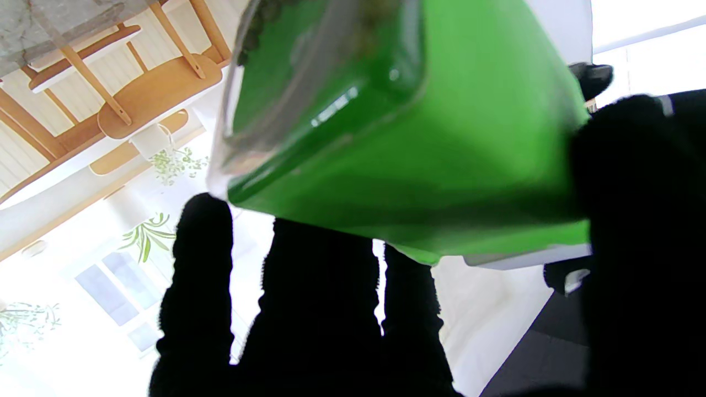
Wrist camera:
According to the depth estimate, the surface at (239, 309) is 469 millimetres from the camera.
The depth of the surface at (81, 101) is 393 millimetres.
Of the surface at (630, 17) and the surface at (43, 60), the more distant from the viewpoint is the surface at (630, 17).
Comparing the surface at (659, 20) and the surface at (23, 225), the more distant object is the surface at (659, 20).
